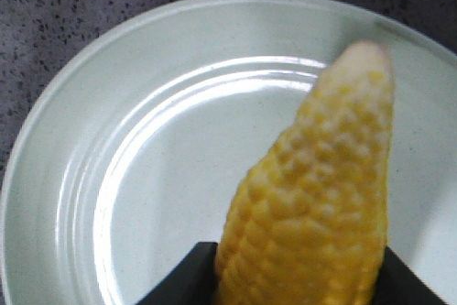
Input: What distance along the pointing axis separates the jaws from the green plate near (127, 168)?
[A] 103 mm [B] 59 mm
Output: B
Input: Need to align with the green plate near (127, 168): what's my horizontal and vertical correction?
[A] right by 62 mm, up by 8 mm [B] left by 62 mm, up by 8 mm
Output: B
